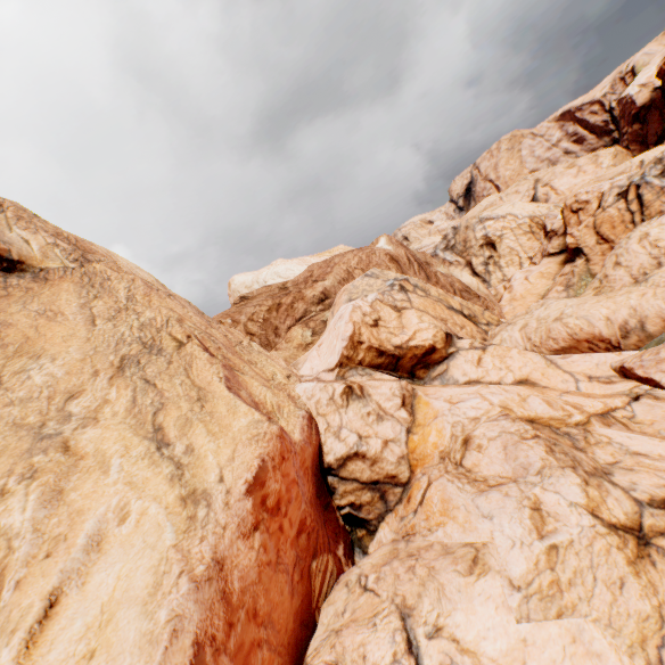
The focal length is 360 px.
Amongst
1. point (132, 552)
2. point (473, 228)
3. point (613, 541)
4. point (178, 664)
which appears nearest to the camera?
point (178, 664)

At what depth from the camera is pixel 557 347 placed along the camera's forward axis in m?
13.9

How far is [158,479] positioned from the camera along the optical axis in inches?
271

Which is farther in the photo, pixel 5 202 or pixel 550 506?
pixel 5 202

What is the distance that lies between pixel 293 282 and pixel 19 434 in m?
20.3

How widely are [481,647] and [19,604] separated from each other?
7.67m

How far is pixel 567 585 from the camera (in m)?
6.93

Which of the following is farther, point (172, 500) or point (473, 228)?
point (473, 228)

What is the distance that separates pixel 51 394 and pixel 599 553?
39.3 feet

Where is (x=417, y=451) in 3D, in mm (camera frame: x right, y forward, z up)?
(2662, 11437, -3745)

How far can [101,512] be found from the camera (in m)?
6.10

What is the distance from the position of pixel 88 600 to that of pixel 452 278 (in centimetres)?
2788

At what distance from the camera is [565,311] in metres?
14.3

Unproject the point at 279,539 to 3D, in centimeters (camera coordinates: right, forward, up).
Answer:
(-115, 790, -450)

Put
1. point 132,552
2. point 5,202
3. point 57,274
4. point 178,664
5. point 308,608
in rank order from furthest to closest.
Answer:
point 5,202 → point 57,274 → point 308,608 → point 132,552 → point 178,664

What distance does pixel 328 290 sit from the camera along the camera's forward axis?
22.5m

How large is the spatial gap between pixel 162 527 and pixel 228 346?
7.53m

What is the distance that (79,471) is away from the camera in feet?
21.9

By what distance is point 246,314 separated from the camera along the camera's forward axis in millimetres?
22271

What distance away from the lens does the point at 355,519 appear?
489 inches

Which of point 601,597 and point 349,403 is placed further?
point 349,403

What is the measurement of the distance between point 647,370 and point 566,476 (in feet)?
18.4

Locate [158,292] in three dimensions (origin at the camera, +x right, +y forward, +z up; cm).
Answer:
(-644, 1348, 149)
